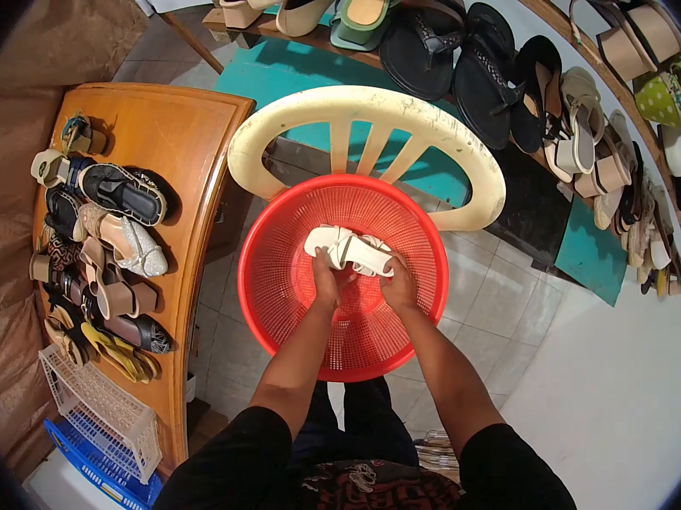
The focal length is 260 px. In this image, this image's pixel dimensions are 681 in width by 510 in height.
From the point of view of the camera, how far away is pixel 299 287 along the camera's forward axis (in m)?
0.732

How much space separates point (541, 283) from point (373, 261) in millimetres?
1237

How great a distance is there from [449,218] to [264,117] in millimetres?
371

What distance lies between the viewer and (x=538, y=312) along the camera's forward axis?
48.90 inches

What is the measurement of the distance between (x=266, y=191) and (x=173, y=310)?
0.300 meters

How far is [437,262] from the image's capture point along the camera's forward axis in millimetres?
550

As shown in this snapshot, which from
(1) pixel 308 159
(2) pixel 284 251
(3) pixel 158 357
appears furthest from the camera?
(1) pixel 308 159

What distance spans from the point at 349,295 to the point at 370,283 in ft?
0.234

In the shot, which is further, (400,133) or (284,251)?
(284,251)

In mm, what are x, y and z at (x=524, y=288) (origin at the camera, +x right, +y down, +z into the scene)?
(1033, 195, 1207)

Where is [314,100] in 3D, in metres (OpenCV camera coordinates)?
(-0.033, -0.187, 0.277)

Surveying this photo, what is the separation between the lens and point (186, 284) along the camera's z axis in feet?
1.374

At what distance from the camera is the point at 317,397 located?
0.586 meters

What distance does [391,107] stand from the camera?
276mm

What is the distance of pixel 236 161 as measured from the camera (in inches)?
13.60

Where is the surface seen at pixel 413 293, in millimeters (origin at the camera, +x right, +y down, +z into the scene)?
(169, 90, 589)

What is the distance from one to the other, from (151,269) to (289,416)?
12.89 inches

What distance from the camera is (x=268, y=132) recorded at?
315mm

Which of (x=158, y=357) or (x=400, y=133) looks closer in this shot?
(x=400, y=133)

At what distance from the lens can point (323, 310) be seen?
539 millimetres

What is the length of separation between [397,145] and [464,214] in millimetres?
166

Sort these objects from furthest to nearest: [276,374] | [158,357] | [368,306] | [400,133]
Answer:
[368,306]
[158,357]
[276,374]
[400,133]
